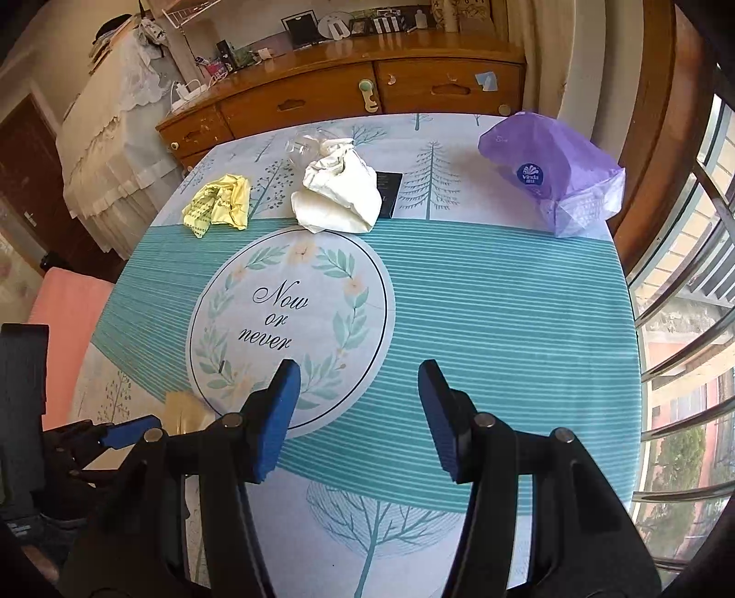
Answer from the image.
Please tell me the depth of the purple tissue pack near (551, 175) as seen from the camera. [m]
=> Around 0.174m.
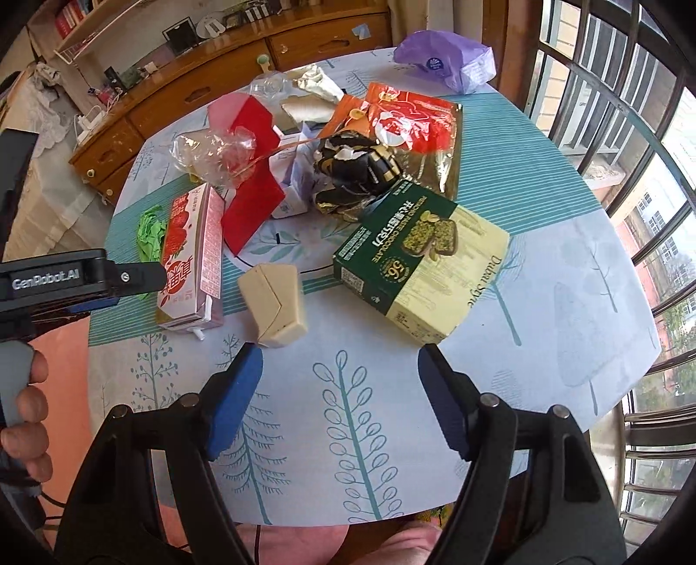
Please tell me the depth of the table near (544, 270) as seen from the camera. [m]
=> Around 0.175m.
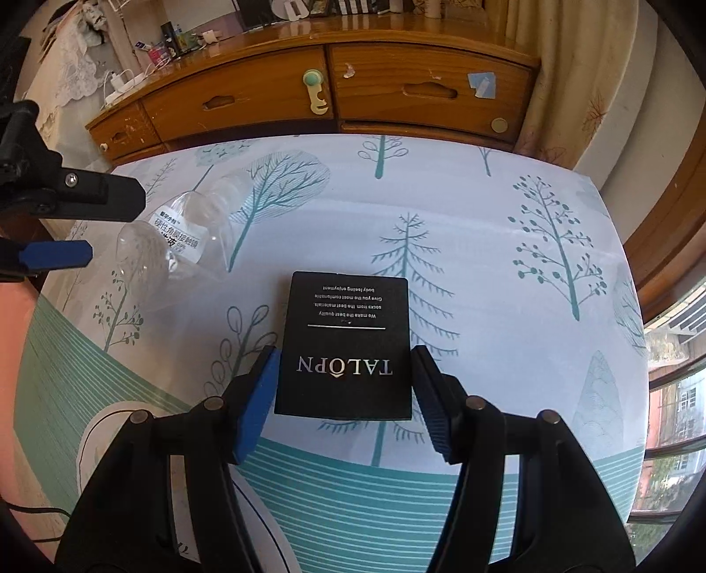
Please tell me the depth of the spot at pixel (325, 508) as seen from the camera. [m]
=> Around 0.093m.
